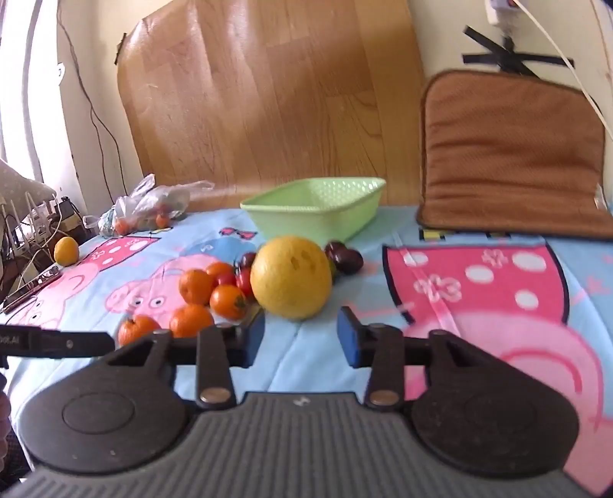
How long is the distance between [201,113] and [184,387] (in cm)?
58.4

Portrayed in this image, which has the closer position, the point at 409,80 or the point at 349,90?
the point at 409,80

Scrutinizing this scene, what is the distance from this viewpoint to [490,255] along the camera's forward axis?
0.837ft

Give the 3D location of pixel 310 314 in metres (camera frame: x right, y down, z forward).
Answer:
(0.008, 0.054, 0.223)

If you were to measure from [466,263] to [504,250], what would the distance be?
59mm

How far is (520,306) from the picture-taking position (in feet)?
0.583

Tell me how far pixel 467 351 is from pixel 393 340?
0.025m

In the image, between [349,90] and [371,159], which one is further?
[371,159]

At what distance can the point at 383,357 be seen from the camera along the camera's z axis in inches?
2.89

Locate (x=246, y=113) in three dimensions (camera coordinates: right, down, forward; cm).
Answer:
(-10.7, -26.8, 53.1)

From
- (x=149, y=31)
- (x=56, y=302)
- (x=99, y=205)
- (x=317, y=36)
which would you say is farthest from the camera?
(x=99, y=205)

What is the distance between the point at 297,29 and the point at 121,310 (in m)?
0.518

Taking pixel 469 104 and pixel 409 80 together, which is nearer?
pixel 469 104

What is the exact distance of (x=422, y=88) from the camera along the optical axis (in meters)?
0.390

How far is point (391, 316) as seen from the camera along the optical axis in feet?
0.689

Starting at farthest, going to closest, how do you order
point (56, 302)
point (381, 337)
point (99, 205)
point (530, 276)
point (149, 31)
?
point (99, 205) > point (149, 31) > point (56, 302) > point (530, 276) > point (381, 337)

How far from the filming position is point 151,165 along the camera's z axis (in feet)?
2.371

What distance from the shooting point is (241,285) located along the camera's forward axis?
10.30 inches

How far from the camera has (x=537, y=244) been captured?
24.5 cm

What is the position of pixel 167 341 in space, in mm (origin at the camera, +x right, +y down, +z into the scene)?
(-42, 31, 81)

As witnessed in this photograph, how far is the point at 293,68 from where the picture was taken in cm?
44.3

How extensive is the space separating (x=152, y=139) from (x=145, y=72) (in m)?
0.192

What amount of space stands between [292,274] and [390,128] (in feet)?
1.203
